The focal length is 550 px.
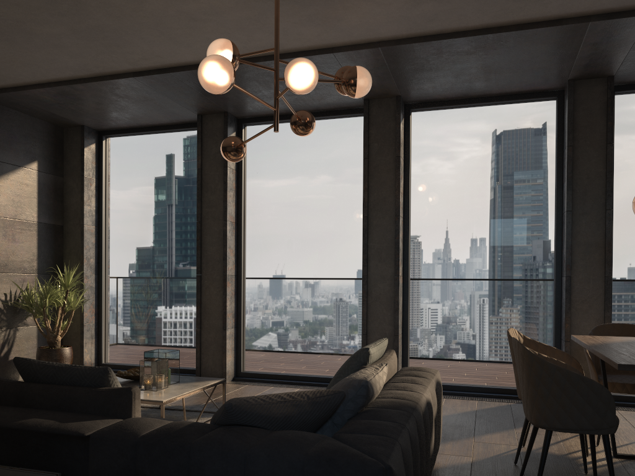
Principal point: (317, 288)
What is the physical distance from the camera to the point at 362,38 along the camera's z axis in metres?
4.31

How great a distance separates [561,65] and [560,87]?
1.85 ft

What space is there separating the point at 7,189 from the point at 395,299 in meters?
4.35

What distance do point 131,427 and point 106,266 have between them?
17.4ft

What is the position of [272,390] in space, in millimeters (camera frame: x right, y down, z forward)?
(-467, 1067, 5691)

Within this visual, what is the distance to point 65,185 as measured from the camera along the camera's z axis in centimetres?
674

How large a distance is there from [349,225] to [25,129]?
12.5 ft

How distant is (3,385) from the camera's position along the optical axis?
7.96ft

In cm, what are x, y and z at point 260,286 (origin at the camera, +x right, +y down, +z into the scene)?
(-65, -2, 627)

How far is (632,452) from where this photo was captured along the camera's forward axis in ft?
12.1

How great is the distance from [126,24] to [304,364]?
12.2ft

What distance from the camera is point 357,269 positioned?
5.93 m

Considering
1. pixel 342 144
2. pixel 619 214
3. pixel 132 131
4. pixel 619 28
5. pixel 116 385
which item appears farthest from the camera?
pixel 132 131

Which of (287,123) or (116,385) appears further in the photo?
(287,123)

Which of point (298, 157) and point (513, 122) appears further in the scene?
point (298, 157)

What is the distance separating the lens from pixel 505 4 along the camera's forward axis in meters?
3.77

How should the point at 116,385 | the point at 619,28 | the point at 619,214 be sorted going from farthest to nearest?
the point at 619,214, the point at 619,28, the point at 116,385

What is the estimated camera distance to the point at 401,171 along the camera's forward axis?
219 inches

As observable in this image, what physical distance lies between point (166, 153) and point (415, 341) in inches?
146

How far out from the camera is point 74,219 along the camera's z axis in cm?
670

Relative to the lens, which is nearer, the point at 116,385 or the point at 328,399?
the point at 328,399

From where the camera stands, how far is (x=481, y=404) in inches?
202

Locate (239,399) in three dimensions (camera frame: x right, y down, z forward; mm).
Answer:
(-290, 412, 2026)
